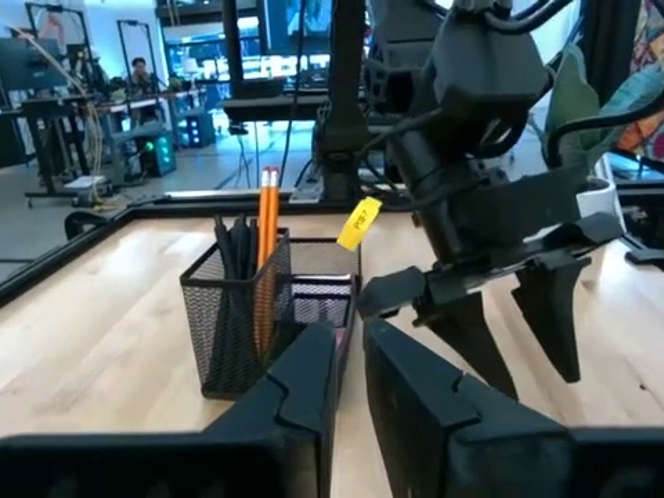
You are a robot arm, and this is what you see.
Question: What is the depth value of the spot at pixel 43,25?
Answer: 4.124 m

Question: Looking at this photo, is the spot at pixel 125,186 farther from the camera than the spot at pixel 126,273? Answer yes or no.
Answer: Yes

Question: Nearer to camera: the spot at pixel 173,111, or the spot at pixel 133,408?
Answer: The spot at pixel 133,408

Question: If you stretched a string from the spot at pixel 126,273 straight to the spot at pixel 43,25, how long would it be?
Answer: 4.873 m

